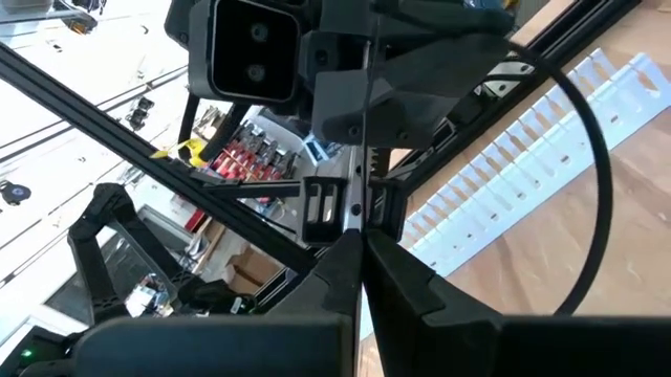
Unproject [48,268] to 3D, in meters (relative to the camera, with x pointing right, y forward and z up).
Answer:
(-3.022, 3.592, -0.868)

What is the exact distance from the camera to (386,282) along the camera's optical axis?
7.9 cm

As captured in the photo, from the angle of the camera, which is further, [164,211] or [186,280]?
[164,211]

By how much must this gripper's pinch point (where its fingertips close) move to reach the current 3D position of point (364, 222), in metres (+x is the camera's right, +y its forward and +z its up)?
(0.005, 0.058, 0.001)

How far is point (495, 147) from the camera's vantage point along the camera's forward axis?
319 millimetres

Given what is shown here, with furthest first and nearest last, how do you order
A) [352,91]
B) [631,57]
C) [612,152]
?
[631,57] > [612,152] > [352,91]

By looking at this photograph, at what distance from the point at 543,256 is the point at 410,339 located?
24.0 cm

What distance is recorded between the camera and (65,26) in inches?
142.04

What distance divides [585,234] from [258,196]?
16.11 inches

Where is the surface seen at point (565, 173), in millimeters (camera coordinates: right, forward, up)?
(190, 275, 11)

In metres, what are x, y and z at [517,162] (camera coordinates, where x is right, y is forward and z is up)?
(0.148, 0.271, 0.020)

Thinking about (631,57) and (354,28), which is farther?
(631,57)

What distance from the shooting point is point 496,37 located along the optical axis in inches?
3.49

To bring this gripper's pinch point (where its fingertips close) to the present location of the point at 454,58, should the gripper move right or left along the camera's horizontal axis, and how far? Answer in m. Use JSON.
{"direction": "right", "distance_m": 0.024}

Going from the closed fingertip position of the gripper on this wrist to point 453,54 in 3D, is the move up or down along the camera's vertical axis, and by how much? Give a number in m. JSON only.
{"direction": "up", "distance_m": 0.056}

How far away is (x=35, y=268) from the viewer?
352.7 cm

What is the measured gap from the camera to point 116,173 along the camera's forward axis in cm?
403.4

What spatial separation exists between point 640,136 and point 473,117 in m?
0.188

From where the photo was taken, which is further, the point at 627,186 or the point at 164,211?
the point at 164,211

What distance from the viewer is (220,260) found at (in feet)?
10.525

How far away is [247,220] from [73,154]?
4288 mm

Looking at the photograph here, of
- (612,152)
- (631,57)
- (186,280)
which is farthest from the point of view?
(186,280)

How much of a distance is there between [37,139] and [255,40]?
4.499m

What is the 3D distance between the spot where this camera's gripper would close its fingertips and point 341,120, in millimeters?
59

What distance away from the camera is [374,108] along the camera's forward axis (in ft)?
0.436

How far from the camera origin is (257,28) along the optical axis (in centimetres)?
16.1
